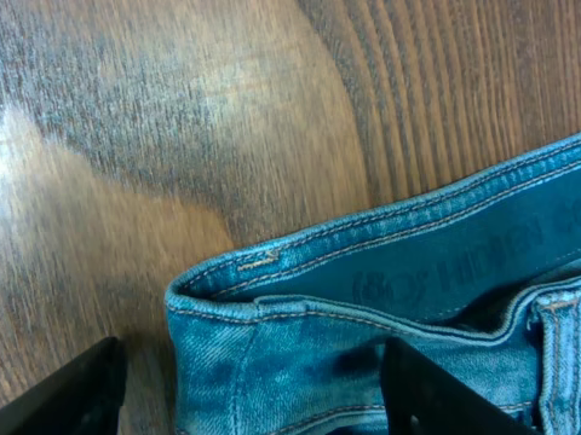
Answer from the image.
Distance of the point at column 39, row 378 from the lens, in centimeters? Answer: Around 9.3 centimeters.
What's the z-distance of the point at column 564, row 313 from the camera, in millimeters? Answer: Around 124 millimeters.
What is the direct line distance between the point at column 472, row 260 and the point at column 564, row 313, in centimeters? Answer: Around 3.0 centimeters.
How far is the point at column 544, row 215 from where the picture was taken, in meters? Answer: Around 0.134 meters.
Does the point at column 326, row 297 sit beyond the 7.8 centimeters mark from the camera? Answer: Yes.
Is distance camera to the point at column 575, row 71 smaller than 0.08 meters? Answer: No.
